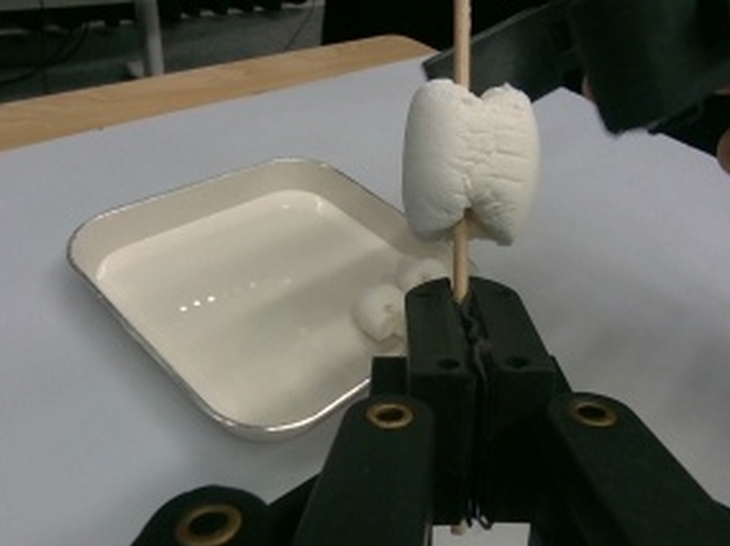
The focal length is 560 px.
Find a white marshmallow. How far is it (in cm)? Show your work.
Location: (380, 306)
Edges: (377, 285), (377, 339)
Size in the image = 339 - 285 = 54 px
True size ≈ 2.5 cm
Depth = focal length × true size / size in the image = 560 × 2.5 / 54 = 25.9 cm
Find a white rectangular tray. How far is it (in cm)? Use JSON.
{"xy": [229, 265], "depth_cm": 27.5}
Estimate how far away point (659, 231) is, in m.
0.378
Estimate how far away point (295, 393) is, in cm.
22.7
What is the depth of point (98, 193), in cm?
30.0
